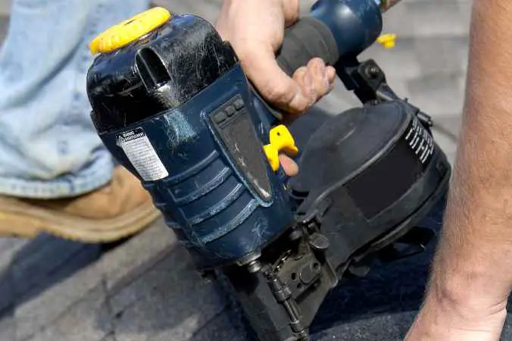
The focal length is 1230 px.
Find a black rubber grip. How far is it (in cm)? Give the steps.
Position in the image: (307, 45)
Edge pixels: (277, 58), (332, 33)
Size in pixels = √((332 - 277)² + (58 - 33)²) = 60 px
True size ≈ 4.6 cm
Distance = focal length × true size / size in pixels = 1230 × 4.6 / 60 = 94.3 cm
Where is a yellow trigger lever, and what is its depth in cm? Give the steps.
Position in the image: (279, 145)
Edge pixels: (273, 170), (285, 126)
Size in pixels = √((285 - 273)² + (170 - 126)²) = 46 px
True size ≈ 3.1 cm
Distance = focal length × true size / size in pixels = 1230 × 3.1 / 46 = 82.9 cm
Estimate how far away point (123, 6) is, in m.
1.146
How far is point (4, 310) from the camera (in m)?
1.276
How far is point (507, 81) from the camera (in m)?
0.692
